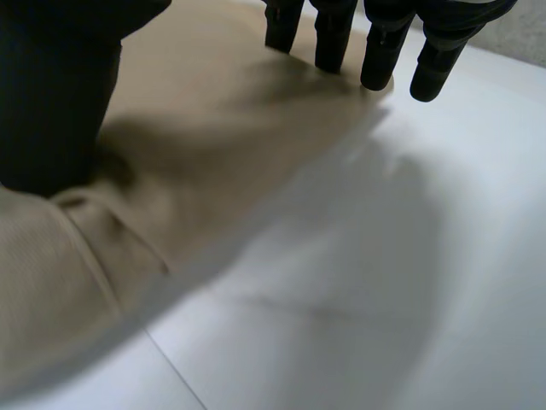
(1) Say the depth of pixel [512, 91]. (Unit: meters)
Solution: Estimated at 0.321 meters.
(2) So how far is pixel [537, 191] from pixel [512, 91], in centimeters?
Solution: About 19.2 centimeters apart.
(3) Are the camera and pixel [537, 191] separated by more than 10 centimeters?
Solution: Yes
